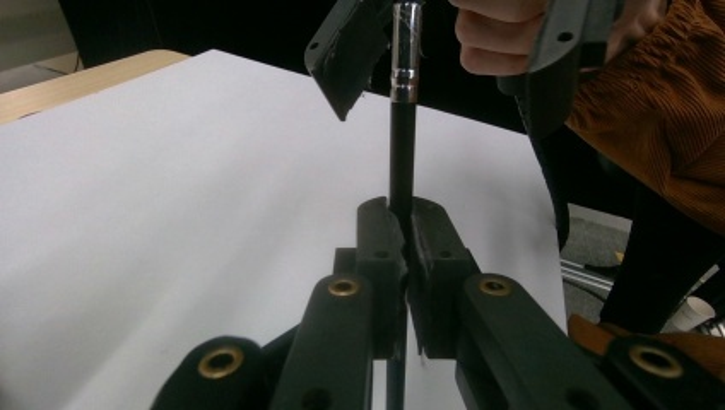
(1) how much behind the silver ferrule at (406, 60) is pixel (607, 267)
Solution: That's about 119.7 centimetres.
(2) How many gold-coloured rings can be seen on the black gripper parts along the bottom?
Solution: There are four gold-coloured rings.
(3) From where this photo was taken, how far away is pixel (146, 187)?
Solution: About 29.4 centimetres.
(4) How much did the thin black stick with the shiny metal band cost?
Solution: Can't tell from the photo.
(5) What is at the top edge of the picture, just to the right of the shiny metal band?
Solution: It is part of a person's hand with the fingers curled.
